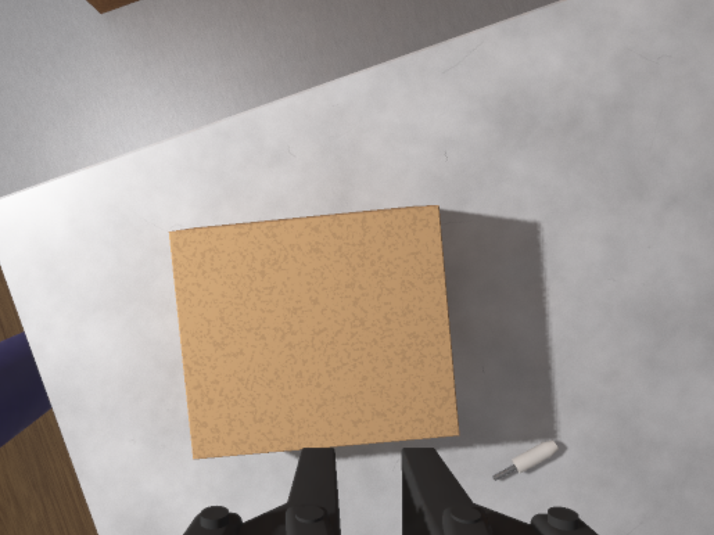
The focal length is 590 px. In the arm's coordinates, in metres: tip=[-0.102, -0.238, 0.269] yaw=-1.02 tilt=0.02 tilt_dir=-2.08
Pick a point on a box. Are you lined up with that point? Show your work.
Box: at (315, 331)
Going straight down, the gripper lands at: (332, 315)
Error right in the picture ≈ -0.010 m
Error up in the picture ≈ -0.010 m
Picture right, in the arm's axes = (cos(yaw), sin(yaw)) = (cos(-1.02), sin(-1.02)) = (0.523, -0.852)
Picture up, in the arm's axes = (-sin(yaw), cos(yaw)) = (0.852, 0.523)
Move = error right × picture right + error up × picture up = -0.010 × (0.523, -0.852) + (-0.010) × (0.852, 0.523) = (-0.014, 0.003) m
New position = tip + move = (-0.102, -0.238) + (-0.014, 0.003) = (-0.116, -0.235) m
Length of the move = √((-0.014)² + 0.003²) = 0.014 m
Lined up (within 0.02 m)? 0.014 < 0.02, so yes
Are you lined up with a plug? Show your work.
Plug: at (528, 459)
Going straight down, the gripper lands at: (332, 315)
Error right in the picture ≈ 0.139 m
Error up in the picture ≈ -0.115 m
Picture right, in the arm's axes = (cos(yaw), sin(yaw)) = (cos(-1.02), sin(-1.02)) = (0.523, -0.852)
Picture up, in the arm's axes = (-sin(yaw), cos(yaw)) = (0.852, 0.523)
Move = error right × picture right + error up × picture up = 0.139 × (0.523, -0.852) + (-0.115) × (0.852, 0.523) = (-0.025, -0.179) m
New position = tip + move = (-0.102, -0.238) + (-0.025, -0.179) = (-0.127, -0.417) m
Length of the move = √((-0.025)² + (-0.179)²) = 0.181 m
Lined up (within 0.02 m)? 0.181 ≥ 0.02, so no
